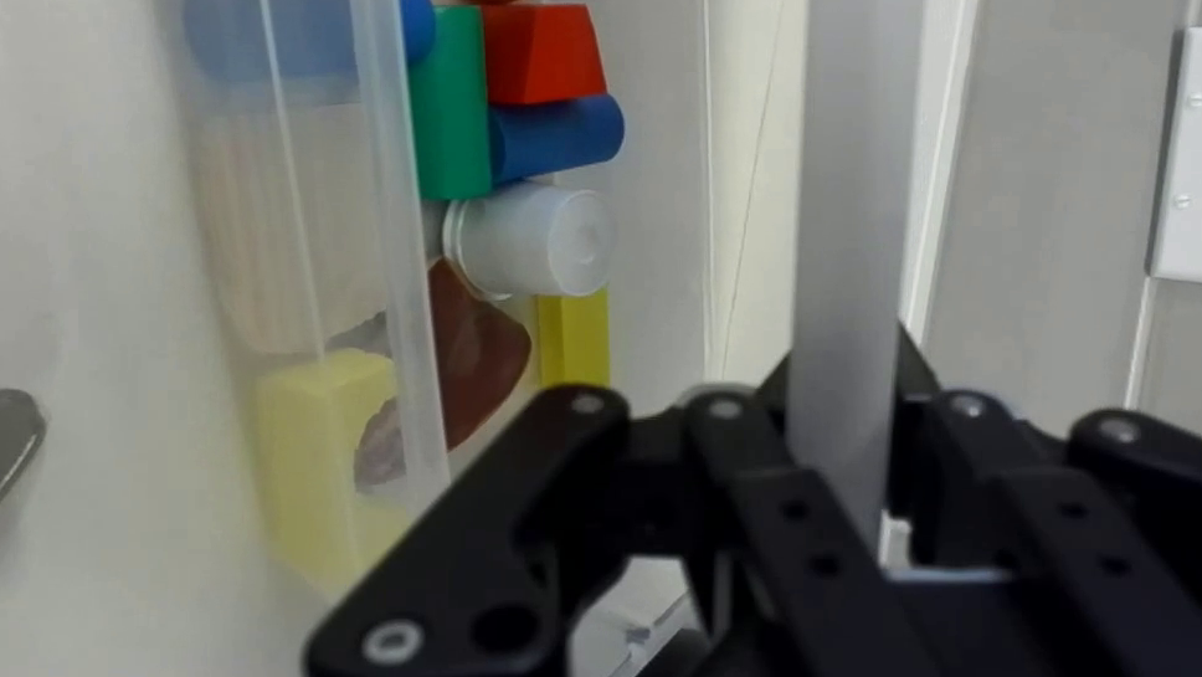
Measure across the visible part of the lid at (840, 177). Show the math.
Real size ~ 1.4 cm
Edges: (801, 175), (909, 181)
Size in pixels = sqrt((909 - 801)**2 + (181 - 175)**2) = 108 px
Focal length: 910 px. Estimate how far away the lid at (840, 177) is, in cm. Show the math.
Depth = focal length * real size / size in pixels = 910 * 1.4 / 108 = 11.8 cm
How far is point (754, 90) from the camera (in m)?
0.478
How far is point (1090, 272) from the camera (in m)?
0.442
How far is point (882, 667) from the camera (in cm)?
7.3
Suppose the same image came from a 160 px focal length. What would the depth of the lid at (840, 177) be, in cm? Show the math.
Depth = focal length * real size / size in pixels = 160 * 1.4 / 108 = 2.1 cm
